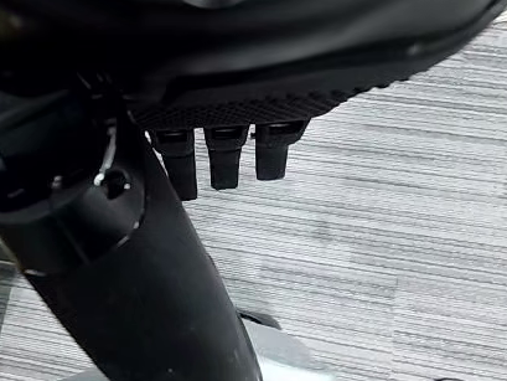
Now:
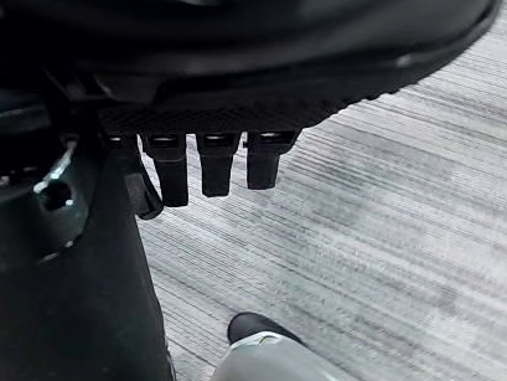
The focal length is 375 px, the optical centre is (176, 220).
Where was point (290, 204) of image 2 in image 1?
hidden
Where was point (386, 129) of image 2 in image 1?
hidden
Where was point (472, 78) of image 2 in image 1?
hidden
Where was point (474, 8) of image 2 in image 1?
on the gripper
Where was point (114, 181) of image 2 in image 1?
on the gripper
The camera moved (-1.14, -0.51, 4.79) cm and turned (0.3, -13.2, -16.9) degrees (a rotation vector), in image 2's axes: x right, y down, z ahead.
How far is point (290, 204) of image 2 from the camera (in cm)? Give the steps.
Match in image 1: hidden, so can't triangulate
Depth by eye ~ 58.3 cm
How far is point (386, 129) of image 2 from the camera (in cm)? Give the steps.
Match in image 1: hidden, so can't triangulate
Depth by eye ~ 57.8 cm
